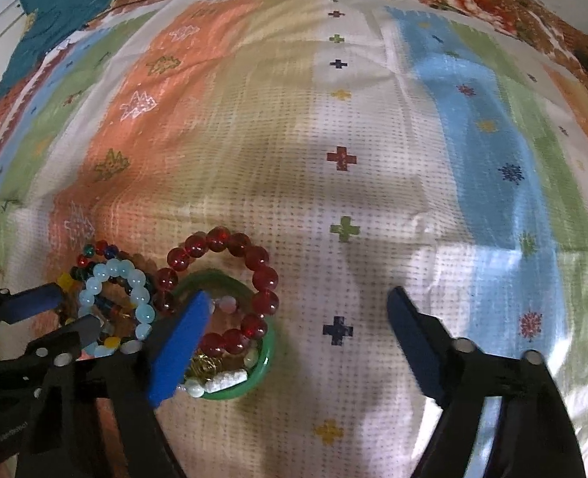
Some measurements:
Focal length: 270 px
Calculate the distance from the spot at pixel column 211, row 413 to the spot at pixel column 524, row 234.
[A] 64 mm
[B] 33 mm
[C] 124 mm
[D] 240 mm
D
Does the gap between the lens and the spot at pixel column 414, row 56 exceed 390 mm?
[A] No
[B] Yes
A
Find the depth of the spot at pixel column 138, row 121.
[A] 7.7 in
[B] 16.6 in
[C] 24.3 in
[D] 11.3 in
A
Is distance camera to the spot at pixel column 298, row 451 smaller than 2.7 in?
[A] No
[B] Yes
A
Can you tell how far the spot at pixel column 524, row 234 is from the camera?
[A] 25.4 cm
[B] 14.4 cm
B
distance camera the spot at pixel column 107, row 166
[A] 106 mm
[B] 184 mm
B
